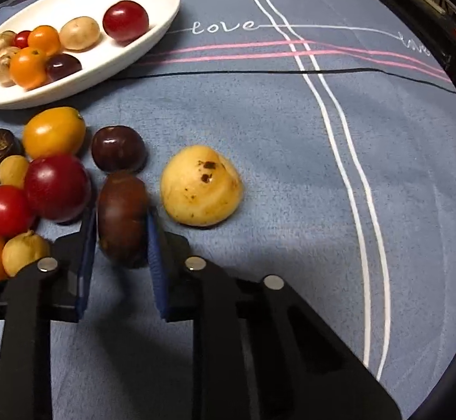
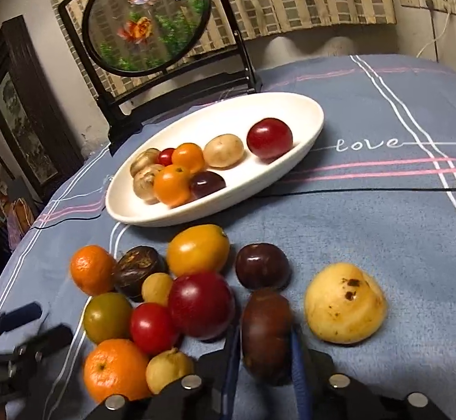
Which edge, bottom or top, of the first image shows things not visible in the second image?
bottom
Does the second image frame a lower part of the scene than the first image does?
no
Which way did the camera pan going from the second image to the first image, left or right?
right
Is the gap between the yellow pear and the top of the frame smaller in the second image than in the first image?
no
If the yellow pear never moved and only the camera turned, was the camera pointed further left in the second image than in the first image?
yes
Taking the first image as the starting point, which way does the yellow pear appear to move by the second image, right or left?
right
